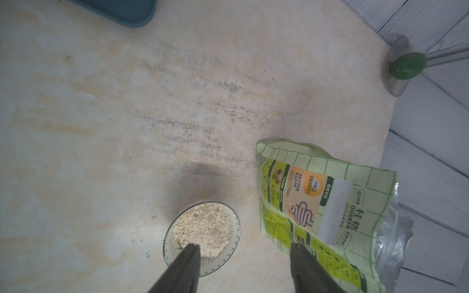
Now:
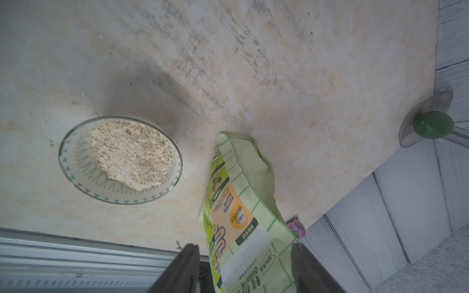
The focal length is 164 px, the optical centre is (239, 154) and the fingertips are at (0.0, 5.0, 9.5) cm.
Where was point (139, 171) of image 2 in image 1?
[213, 239]
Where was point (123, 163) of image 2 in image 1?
[200, 239]
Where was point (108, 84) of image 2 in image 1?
[168, 192]
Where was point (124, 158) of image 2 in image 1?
[200, 235]
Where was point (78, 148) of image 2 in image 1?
[170, 245]
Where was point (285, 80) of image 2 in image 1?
[274, 115]
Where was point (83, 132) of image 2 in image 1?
[170, 232]
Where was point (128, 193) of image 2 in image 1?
[210, 262]
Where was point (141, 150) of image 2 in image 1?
[208, 222]
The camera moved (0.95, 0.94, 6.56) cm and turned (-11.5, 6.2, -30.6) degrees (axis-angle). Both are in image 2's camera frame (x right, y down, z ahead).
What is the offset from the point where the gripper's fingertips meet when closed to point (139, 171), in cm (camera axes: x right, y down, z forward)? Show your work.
In image 1: (213, 239)
Lens distortion: small, but non-square pixels can throw off triangulation
Depth by eye ≈ 20.9 cm
Right of the camera ≈ -12.8 cm
Down from the camera ≈ 2.0 cm
From the fingertips = (right, down, depth) - fingertips = (-12.8, 2.0, 20.9) - (0.0, 5.0, 9.5) = (-12.8, -3.0, 11.4) cm
Between the fingers? no
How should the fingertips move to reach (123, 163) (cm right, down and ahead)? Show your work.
In image 1: (200, 239)
Lens distortion: small, but non-square pixels can throw off triangulation
Depth by eye ≈ 20.0 cm
Right of the camera ≈ -14.2 cm
Down from the camera ≈ 0.9 cm
From the fingertips = (right, down, depth) - fingertips = (-14.2, 0.9, 20.0) - (0.0, 5.0, 9.5) = (-14.2, -4.1, 10.5) cm
Between the fingers? no
